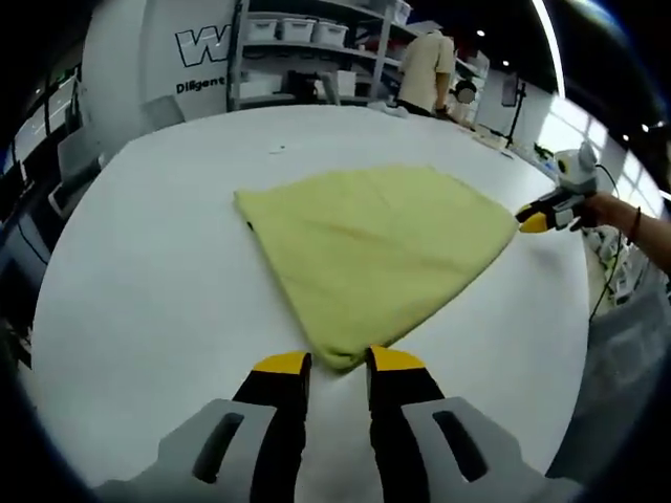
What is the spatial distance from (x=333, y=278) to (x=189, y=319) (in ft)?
0.377

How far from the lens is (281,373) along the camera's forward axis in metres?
0.083

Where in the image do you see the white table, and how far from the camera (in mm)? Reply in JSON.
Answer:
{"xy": [157, 272], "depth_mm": 150}

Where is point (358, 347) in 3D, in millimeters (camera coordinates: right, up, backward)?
(11, -60, -130)

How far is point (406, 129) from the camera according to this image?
2.288ft

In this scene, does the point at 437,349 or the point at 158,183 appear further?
the point at 158,183

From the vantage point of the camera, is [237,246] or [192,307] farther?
[237,246]

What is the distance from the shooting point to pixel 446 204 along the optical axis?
282 mm

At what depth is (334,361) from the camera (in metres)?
0.122

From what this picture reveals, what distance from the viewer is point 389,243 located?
202 millimetres

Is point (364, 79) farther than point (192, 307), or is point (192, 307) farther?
point (364, 79)

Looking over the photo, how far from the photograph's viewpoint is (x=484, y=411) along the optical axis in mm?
101

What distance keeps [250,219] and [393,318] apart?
0.524 ft

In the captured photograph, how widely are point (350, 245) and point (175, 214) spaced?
0.688 ft

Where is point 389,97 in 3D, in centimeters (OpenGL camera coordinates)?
(67.8, 212.8, -250.0)

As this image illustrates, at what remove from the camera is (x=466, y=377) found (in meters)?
0.122

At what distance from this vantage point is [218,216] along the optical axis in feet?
0.705

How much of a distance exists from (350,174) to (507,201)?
14.07 inches
